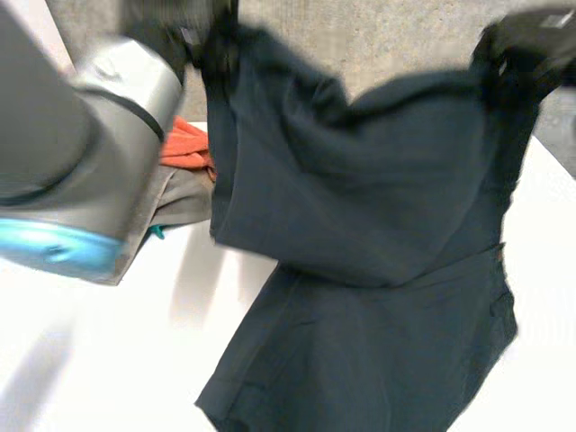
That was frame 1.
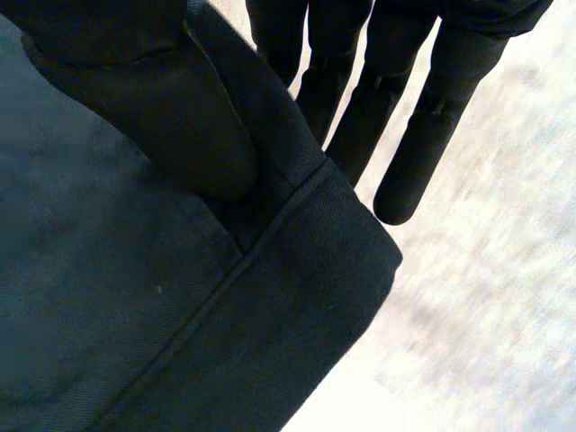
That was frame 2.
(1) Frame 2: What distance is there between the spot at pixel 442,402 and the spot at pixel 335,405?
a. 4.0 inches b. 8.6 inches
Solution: b
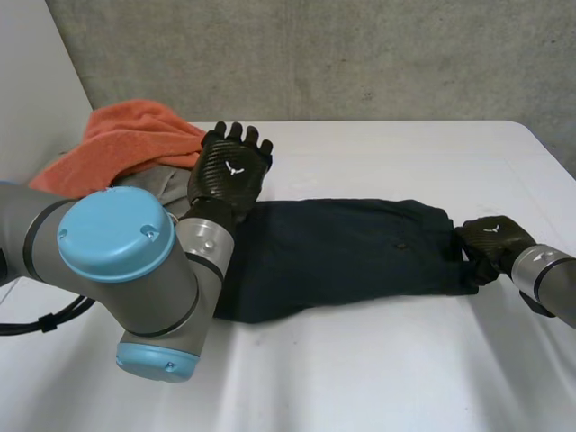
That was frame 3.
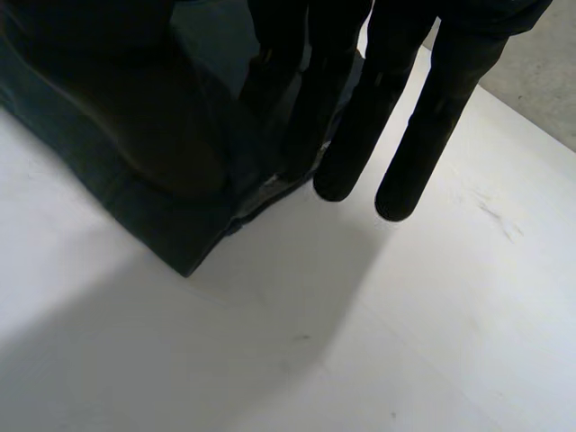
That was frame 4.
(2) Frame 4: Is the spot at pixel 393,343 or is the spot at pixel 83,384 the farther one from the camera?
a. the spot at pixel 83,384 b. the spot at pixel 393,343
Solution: b
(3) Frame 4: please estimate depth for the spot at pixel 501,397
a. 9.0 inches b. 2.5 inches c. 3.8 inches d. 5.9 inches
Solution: d
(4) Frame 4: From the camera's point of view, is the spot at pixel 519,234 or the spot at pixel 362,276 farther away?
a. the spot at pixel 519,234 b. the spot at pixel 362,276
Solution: a
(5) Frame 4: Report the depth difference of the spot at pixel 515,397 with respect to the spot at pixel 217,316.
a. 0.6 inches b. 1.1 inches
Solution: b
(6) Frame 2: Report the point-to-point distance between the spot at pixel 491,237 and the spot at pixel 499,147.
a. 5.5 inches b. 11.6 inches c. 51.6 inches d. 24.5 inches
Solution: a
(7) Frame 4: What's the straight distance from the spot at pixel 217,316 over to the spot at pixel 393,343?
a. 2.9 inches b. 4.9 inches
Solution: a
